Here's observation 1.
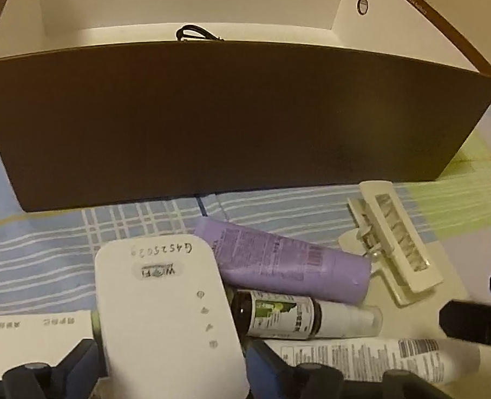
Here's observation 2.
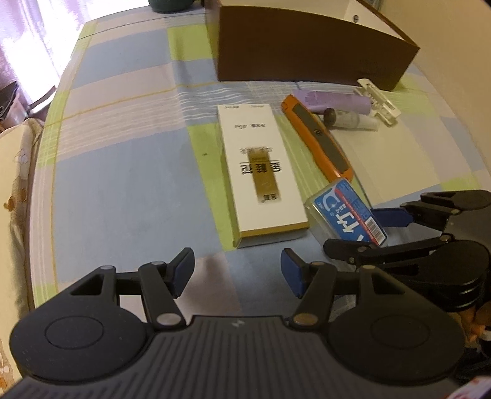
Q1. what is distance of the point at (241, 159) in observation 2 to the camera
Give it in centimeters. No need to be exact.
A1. 20

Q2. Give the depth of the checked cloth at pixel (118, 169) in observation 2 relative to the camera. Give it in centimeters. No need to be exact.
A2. 22

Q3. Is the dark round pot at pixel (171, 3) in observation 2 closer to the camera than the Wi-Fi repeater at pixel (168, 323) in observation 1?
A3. No

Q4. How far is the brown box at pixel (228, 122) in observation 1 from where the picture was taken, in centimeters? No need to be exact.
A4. 23

